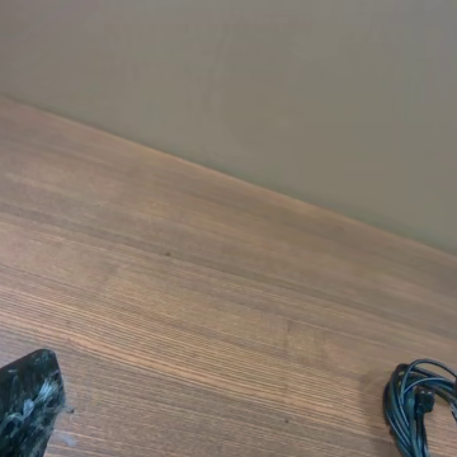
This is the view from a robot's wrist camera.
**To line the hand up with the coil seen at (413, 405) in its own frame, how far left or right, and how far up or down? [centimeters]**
Right 12.0 cm, then down 19.8 cm

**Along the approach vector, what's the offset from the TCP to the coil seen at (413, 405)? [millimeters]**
162 mm

